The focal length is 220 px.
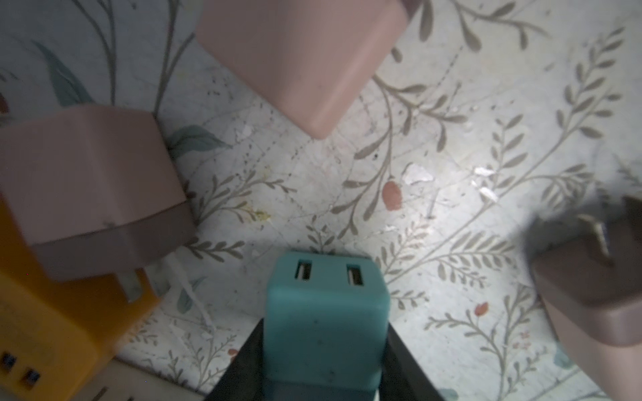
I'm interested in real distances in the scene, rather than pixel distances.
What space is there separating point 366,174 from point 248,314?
0.264 feet

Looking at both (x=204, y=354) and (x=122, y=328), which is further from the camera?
(x=204, y=354)

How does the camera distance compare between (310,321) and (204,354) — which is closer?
(310,321)

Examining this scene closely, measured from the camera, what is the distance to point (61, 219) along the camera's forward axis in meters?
0.066

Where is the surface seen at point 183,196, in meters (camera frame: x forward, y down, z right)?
(0.085, -0.001, -0.052)

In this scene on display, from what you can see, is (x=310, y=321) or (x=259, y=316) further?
(x=259, y=316)

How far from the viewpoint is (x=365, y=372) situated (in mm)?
75

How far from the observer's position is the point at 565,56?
0.069 meters

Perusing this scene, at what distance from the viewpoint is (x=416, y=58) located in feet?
0.236

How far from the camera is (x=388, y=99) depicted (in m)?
0.076

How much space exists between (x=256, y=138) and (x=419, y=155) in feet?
0.194

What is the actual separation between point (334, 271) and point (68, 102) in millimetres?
115

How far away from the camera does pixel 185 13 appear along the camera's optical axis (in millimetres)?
73

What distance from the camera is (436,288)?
0.307 feet

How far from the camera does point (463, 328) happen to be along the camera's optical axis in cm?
9.8

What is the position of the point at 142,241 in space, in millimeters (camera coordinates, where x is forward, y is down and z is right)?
(69, 12, -54)

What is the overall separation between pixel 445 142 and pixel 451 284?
5.4 cm

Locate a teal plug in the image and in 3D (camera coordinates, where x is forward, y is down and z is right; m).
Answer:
(324,295), at (0.071, 0.028, 0.001)
